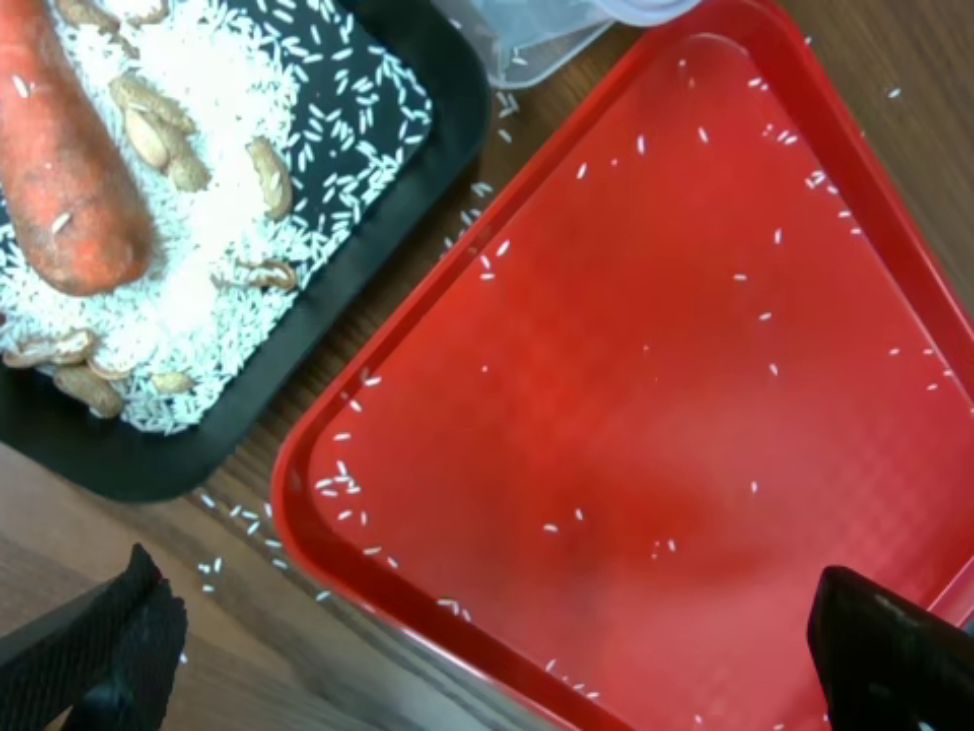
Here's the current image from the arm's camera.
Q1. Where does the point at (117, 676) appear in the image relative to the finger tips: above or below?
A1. In the image, the point at (117, 676) is below the finger tips.

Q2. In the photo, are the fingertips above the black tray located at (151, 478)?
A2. No.

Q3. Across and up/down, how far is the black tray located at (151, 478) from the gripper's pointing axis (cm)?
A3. Move 11.7 cm to the left and 6.0 cm down.

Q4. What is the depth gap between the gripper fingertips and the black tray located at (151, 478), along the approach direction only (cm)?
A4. I'd say 11.2 cm.

